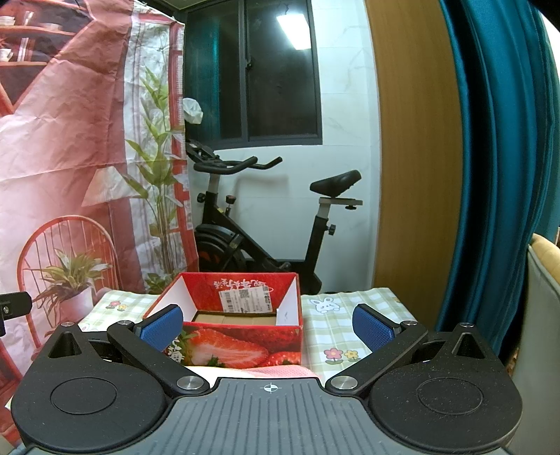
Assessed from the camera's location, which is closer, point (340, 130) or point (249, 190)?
point (340, 130)

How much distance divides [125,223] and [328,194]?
86.8 centimetres

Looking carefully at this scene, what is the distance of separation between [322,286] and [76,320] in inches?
53.64

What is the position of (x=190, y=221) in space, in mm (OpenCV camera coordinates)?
(-395, -120, 1291)

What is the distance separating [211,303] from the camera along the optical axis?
68.6cm

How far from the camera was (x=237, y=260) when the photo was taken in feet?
4.61

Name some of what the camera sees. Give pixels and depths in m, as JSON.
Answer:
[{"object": "exercise bike", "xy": [247, 239], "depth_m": 1.379}]

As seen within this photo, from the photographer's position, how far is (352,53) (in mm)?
1154

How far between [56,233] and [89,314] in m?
0.27

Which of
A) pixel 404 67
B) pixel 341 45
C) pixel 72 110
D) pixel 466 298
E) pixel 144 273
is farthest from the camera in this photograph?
pixel 341 45

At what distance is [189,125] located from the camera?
1.64 m

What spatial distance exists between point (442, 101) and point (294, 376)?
0.91 m

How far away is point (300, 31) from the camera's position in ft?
4.28

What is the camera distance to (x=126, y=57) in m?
0.72

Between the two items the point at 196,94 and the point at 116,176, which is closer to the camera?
the point at 116,176

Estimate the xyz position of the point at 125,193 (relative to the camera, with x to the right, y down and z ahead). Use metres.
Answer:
(-0.539, -0.193, 0.874)

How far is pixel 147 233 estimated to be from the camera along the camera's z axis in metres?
1.01

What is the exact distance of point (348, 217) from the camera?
145.5 cm
